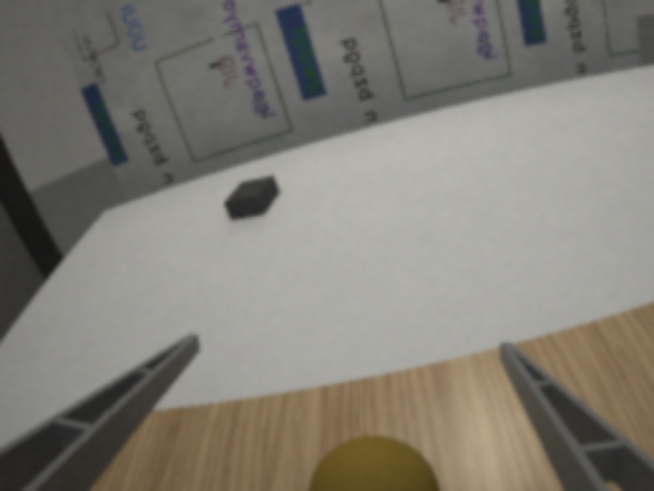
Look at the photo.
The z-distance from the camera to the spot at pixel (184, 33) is 53.0 centimeters.
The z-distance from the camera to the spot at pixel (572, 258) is 22.2 centimeters.
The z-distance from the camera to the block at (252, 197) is 38.1 centimeters.
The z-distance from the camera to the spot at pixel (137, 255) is 40.5 centimeters.
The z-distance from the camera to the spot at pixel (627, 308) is 18.0 centimeters.
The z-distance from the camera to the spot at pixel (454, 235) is 27.6 centimeters.
